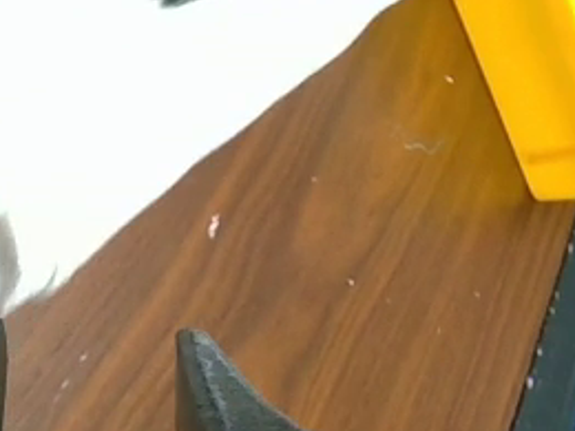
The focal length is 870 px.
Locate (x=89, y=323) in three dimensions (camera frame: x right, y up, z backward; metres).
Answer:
(-0.058, -0.032, -0.247)

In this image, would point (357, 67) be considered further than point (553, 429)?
No

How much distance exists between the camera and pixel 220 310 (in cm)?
29.7

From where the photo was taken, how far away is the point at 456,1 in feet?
1.56

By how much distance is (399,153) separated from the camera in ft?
1.36

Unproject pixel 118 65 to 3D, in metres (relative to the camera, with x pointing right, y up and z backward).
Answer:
(-0.047, 0.041, -0.233)

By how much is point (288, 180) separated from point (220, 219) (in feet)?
0.15

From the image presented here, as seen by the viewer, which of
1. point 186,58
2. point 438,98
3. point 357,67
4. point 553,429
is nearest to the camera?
point 186,58

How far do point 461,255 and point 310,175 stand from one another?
0.14 meters

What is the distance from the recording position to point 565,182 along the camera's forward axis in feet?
1.70

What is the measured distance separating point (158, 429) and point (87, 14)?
12.8 cm

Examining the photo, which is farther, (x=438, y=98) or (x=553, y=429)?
(x=553, y=429)

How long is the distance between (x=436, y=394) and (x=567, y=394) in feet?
0.52

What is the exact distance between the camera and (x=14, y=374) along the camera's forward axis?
223 millimetres

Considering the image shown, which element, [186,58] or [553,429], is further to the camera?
[553,429]

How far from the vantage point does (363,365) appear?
1.209ft

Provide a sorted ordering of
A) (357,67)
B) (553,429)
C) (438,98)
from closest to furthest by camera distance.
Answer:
(357,67), (438,98), (553,429)

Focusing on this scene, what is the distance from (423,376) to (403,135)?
0.11 m

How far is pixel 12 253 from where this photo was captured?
197 mm

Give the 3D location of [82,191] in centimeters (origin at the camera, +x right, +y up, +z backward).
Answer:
(-5.3, 0.6, -21.9)

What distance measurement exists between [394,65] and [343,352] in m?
0.14

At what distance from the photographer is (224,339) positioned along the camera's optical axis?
296 mm

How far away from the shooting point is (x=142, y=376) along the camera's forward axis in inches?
10.34
